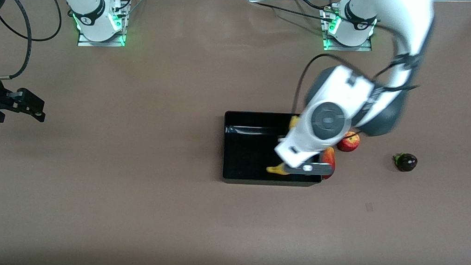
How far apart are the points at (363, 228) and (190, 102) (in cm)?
76.5
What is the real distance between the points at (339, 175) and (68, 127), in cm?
101.4
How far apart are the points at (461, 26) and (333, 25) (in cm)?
55.6
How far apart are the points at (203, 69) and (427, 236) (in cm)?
100.0
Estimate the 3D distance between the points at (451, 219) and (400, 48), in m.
0.741
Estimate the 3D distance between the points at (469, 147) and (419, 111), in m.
0.211
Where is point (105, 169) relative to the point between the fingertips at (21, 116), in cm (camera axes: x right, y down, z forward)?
2.9, 14.5, 41.0
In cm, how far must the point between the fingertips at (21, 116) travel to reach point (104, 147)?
44.1
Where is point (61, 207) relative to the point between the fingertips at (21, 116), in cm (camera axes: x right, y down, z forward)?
-10.4, 27.3, 36.5
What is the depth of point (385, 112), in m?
0.582
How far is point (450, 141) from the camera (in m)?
1.125
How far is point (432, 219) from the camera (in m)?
1.031
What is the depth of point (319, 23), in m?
1.293
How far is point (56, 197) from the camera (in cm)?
105.5
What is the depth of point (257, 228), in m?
1.025
